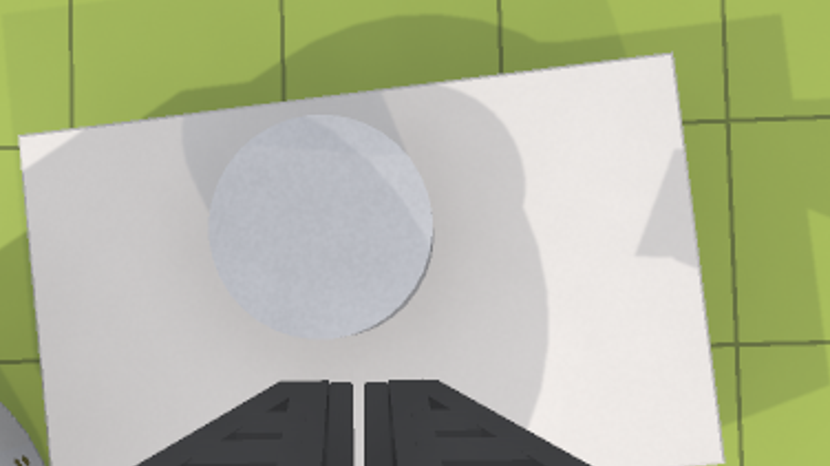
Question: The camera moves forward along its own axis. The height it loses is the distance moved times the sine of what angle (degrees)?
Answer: Around 85°.

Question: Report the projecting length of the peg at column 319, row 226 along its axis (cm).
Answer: Around 1.5 cm.

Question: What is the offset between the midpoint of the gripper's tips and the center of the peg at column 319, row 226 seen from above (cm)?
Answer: Around 2.4 cm.

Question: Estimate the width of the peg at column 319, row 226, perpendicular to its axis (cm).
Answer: Around 3.1 cm.

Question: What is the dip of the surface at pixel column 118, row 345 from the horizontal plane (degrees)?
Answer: Around 0°.

